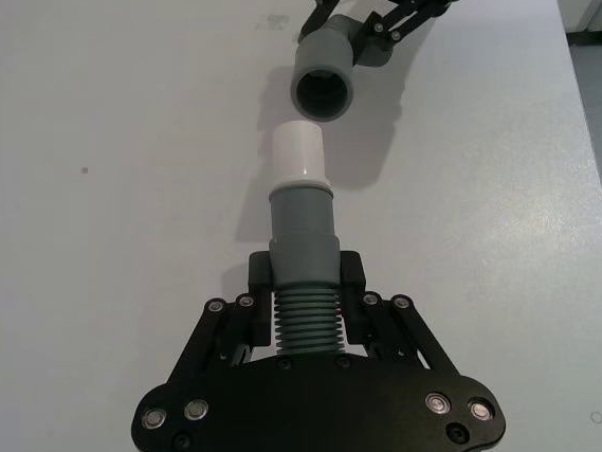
Q1. Is point (451, 333) in front of point (295, 319), as seen from the camera?
A1. No

Q2. Point (72, 18) or point (531, 322): which one is nearer the camera? Tell me briefly.
A2. I'd say point (531, 322).

Q3. Determine whether point (598, 273) is positioned farther from the camera than point (316, 419).
A3. Yes

